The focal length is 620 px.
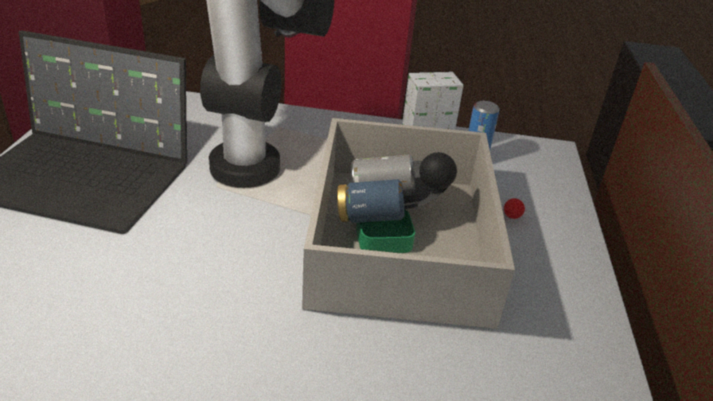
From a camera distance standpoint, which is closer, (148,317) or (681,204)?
(148,317)

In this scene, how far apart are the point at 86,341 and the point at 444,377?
50.4 centimetres

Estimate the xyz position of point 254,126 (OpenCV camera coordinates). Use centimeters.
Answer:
(-19.2, -13.9, 115.5)

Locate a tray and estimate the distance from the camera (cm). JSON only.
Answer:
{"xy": [387, 231], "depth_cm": 110.7}

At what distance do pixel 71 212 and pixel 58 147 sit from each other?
232 millimetres

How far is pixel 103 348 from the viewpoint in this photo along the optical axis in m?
0.858

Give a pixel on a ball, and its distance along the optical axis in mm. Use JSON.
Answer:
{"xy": [438, 170], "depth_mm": 1062}

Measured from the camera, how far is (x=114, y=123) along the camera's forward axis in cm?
123.2

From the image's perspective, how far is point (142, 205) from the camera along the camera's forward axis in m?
1.111

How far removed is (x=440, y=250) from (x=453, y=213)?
118 mm

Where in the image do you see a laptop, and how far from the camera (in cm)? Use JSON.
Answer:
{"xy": [96, 133], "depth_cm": 125.1}

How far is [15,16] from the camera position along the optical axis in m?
1.949

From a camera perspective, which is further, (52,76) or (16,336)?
(52,76)

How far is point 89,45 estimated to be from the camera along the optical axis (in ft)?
3.848

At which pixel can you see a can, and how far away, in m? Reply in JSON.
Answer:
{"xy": [386, 171], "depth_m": 1.083}

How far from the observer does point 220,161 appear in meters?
1.201

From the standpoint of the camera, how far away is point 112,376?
821 mm

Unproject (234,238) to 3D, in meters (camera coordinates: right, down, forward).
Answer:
(-0.213, 0.066, 1.074)

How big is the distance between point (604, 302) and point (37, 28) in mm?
1856

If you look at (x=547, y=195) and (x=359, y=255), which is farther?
(x=547, y=195)

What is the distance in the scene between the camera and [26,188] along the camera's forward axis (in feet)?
3.698
